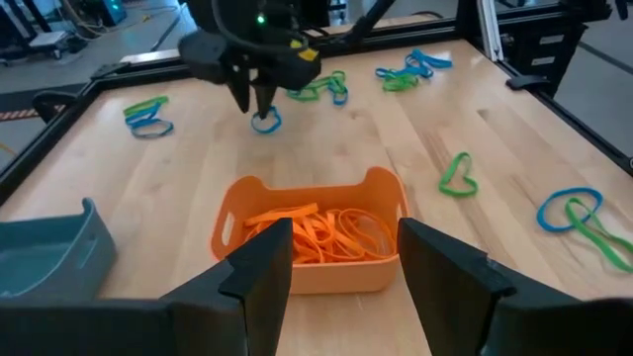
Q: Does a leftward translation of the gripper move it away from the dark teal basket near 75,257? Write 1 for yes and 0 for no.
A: 0
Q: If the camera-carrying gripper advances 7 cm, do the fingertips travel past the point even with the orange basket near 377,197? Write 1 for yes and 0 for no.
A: 0
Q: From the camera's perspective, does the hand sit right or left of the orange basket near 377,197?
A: left
